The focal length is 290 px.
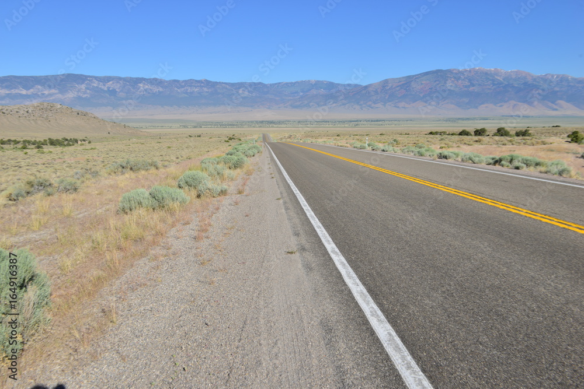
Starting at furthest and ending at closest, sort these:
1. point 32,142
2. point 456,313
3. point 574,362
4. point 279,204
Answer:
point 32,142, point 279,204, point 456,313, point 574,362

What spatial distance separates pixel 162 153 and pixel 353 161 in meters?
27.1

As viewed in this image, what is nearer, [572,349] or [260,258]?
[572,349]

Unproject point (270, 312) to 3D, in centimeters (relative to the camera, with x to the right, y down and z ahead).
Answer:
(-24, 130, 321)

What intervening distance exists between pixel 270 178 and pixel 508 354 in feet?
36.9

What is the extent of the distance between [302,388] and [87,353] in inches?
79.4

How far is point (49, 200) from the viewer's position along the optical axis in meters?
10.2

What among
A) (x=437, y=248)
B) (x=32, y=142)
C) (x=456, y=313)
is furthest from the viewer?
(x=32, y=142)

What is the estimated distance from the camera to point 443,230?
5.46 m

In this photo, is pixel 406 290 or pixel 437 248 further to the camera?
pixel 437 248

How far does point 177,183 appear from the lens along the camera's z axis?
1105 centimetres

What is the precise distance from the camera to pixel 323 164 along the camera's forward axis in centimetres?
1698

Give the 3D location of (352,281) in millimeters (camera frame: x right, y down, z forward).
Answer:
(773, 1120, 3748)

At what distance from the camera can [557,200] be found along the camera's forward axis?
7305mm

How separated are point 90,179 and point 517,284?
18.6m

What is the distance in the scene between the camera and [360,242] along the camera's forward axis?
200 inches

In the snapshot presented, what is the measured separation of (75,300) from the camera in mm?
3535

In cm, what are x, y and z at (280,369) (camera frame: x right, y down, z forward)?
(-9, 145, 243)

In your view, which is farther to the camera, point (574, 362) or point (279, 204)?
point (279, 204)

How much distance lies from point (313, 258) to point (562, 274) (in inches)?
127

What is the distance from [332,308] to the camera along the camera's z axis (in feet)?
10.6

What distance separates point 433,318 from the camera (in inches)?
117

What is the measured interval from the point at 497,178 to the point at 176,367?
12129 mm
